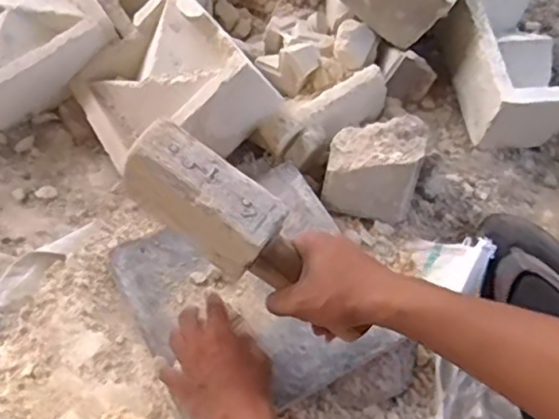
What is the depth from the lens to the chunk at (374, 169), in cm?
77.2
